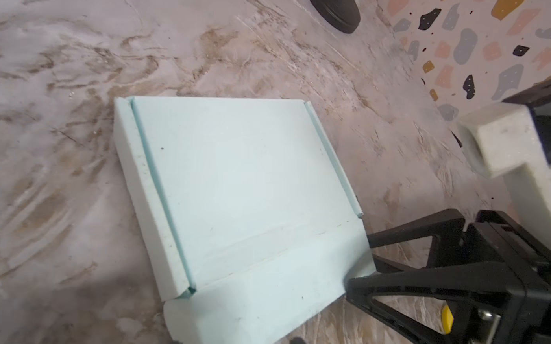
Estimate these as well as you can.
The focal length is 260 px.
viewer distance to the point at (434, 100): 67 centimetres
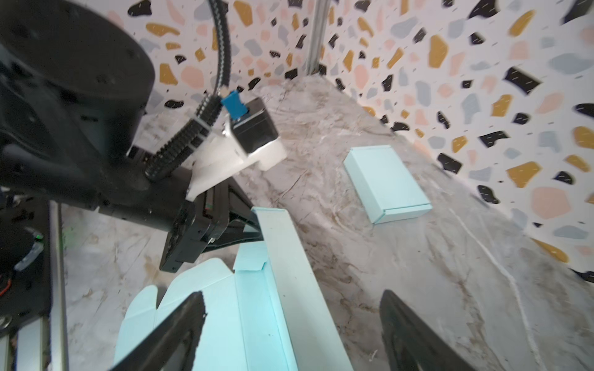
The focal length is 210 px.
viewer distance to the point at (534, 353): 30 centimetres
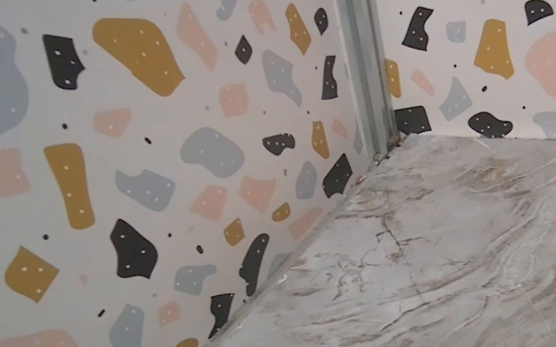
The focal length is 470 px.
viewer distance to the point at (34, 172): 32 centimetres
